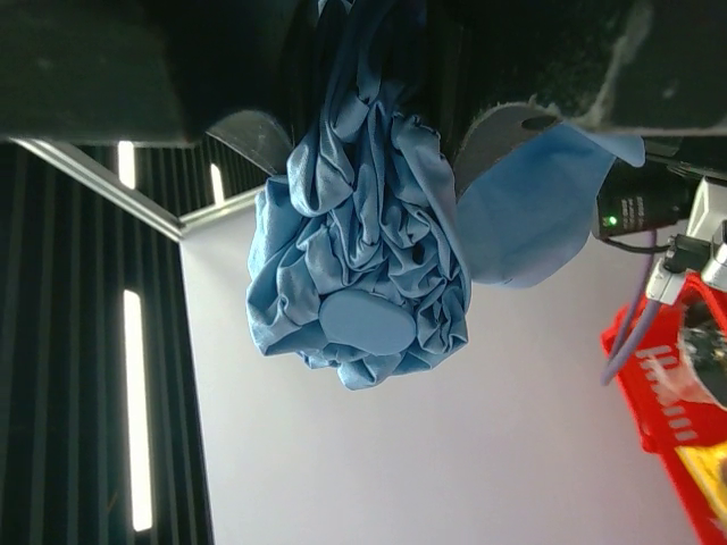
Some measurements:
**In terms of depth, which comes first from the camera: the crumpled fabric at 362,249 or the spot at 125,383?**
Looks like the crumpled fabric at 362,249.

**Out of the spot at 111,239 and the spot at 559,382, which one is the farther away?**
The farther one is the spot at 111,239.

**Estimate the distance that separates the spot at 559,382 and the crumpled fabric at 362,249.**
Around 26.7 in.

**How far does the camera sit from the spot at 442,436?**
I'd estimate 27.5 in.

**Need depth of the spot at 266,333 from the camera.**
Depth: 4.2 in.

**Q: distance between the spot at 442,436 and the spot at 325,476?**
Roughly 8.0 in.

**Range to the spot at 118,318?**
Roughly 95.6 in.

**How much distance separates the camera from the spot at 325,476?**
Roughly 28.5 in.

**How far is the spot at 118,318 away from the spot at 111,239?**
I'd say 19.9 in.

